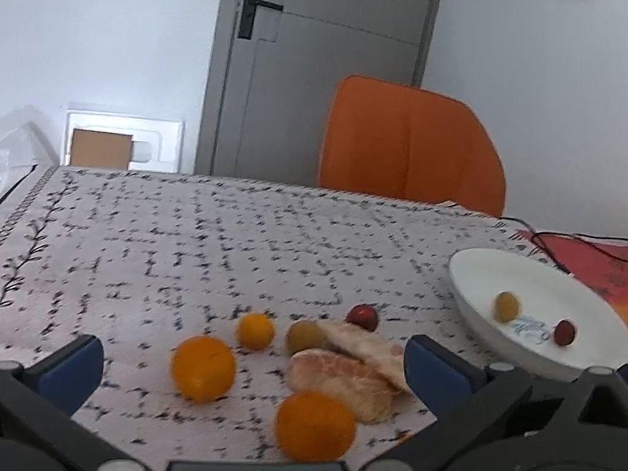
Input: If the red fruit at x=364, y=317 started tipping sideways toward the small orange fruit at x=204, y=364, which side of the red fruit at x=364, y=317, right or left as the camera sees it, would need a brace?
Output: Left.
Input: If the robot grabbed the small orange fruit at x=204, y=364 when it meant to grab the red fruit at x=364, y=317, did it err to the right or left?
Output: Left.
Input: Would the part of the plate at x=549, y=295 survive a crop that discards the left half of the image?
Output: Yes.
